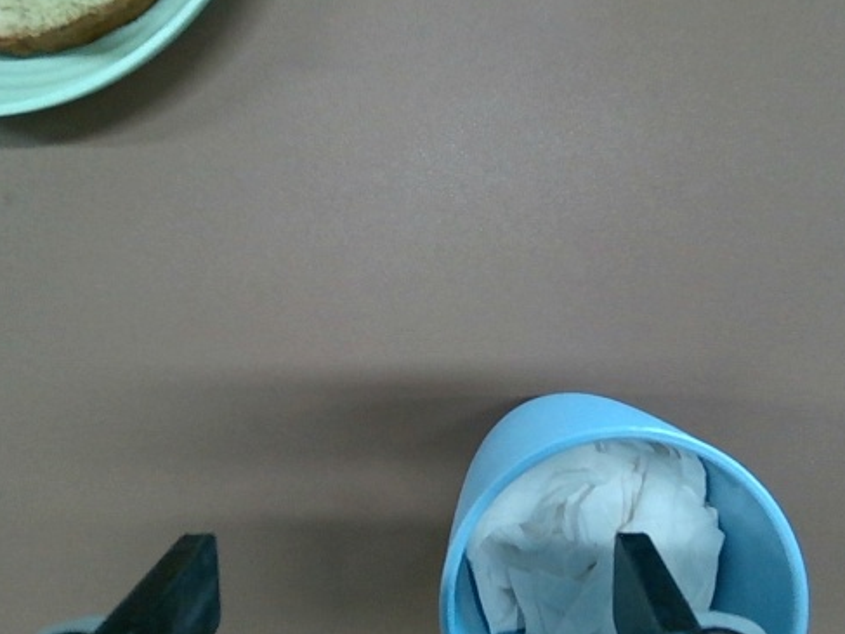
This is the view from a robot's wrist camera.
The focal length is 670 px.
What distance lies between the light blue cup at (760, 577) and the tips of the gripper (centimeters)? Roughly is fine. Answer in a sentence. The Euclidean distance from the gripper fingertips to the light blue cup at (760, 577) is 8 cm.
